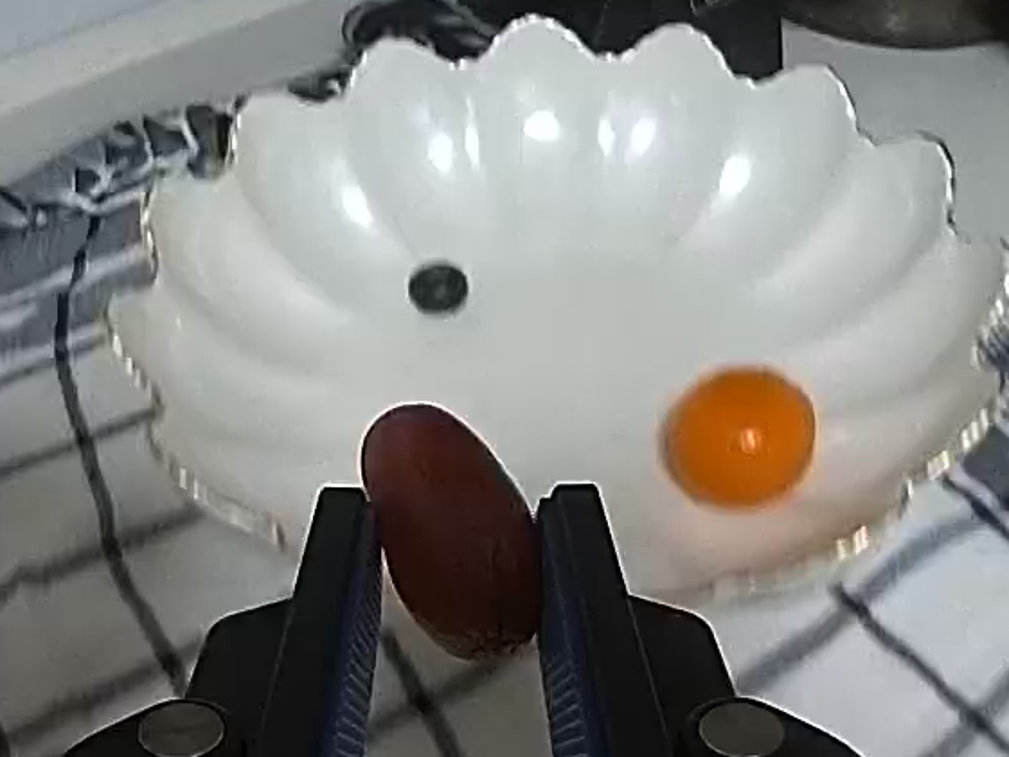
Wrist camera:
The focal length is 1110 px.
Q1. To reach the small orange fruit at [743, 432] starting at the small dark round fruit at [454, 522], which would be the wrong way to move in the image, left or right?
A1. Left.

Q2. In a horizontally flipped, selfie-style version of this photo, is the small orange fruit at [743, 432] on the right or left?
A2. Left.

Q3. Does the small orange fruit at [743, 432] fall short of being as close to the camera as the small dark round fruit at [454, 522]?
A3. Yes.

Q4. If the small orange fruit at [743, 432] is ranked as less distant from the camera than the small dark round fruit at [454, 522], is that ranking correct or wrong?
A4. Wrong.

